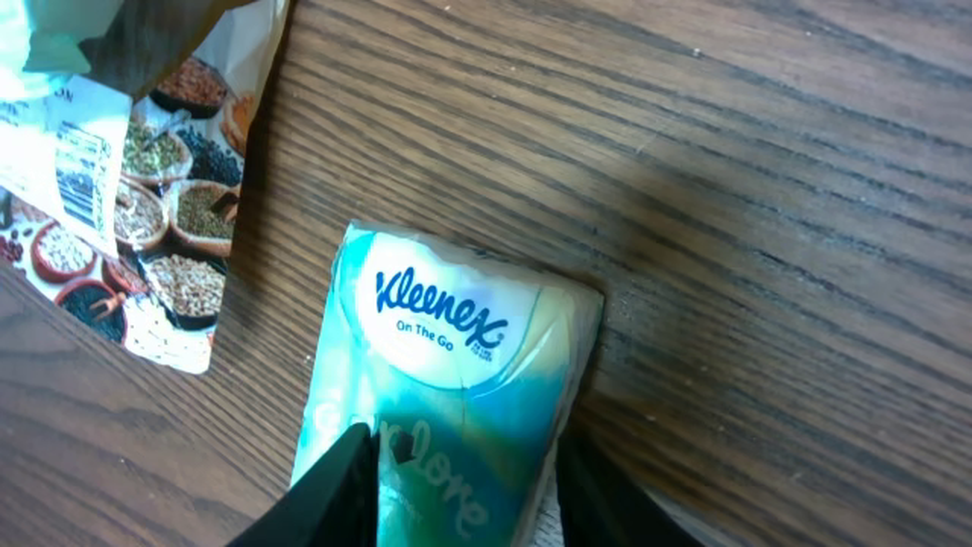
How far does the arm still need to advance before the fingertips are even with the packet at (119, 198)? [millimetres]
About 38 millimetres along the axis.
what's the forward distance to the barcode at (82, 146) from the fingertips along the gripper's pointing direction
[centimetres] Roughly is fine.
It's 4 centimetres.
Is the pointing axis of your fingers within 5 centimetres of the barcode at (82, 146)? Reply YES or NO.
NO
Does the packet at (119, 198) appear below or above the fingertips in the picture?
In the picture, the packet at (119, 198) is above the fingertips.
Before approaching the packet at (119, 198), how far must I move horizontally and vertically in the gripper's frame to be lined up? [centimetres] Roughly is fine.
To line the gripper up with the packet at (119, 198) in its own frame, it should move 8 centimetres left and 4 centimetres up.
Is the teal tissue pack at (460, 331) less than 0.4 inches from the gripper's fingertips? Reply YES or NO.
NO
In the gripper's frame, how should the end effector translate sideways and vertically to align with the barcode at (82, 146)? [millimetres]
The gripper should go 91 millimetres left and 51 millimetres up.
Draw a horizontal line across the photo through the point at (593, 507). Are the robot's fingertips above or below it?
In the photo, the robot's fingertips are above the point at (593, 507).
